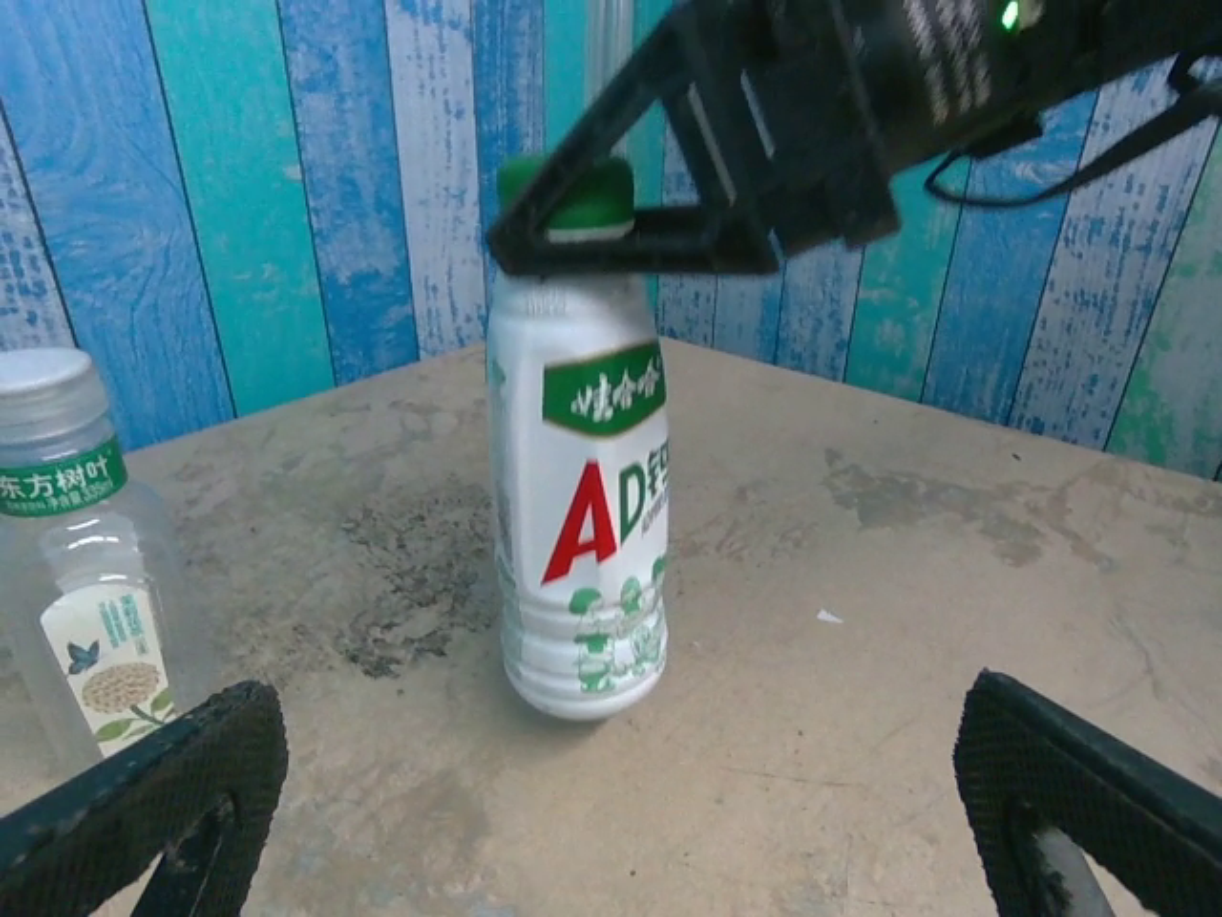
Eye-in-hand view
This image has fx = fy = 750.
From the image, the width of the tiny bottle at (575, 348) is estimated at 6.0 cm.
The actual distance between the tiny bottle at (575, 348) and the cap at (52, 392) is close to 17.0 cm.
